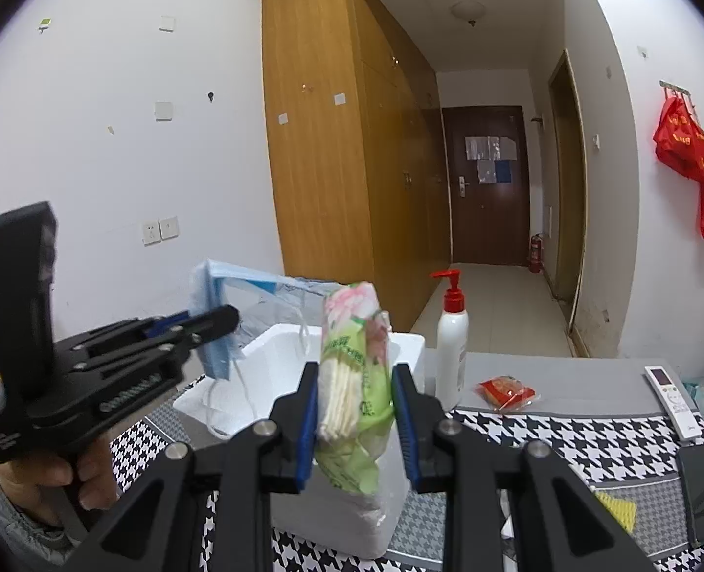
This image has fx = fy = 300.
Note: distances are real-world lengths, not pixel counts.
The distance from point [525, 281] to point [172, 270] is 3.15 m.
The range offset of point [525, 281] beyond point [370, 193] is 1.42 m.
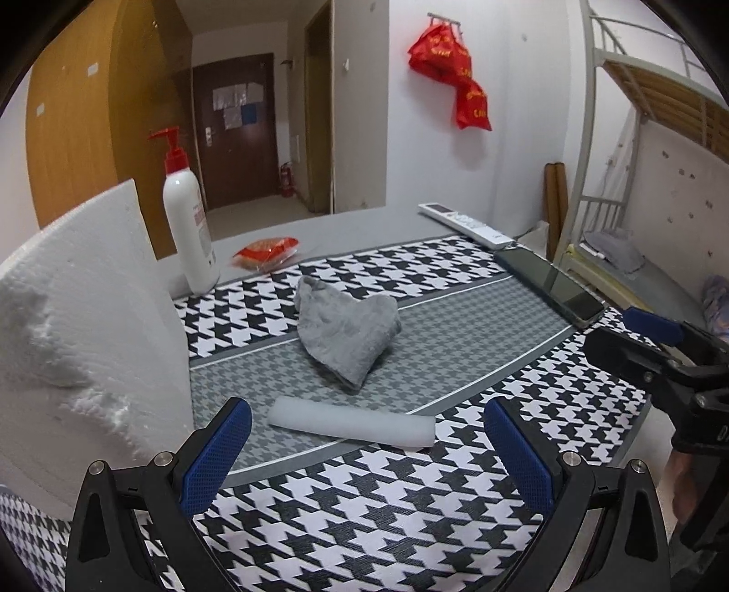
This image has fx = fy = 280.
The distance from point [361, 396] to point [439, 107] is 1.44 m.
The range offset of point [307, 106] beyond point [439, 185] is 0.63 m.
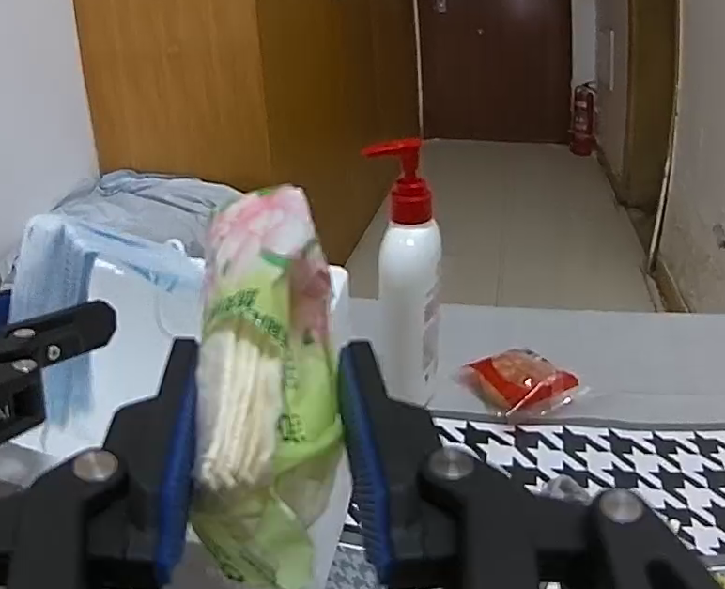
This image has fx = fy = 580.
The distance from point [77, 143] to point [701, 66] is 1.92 m.
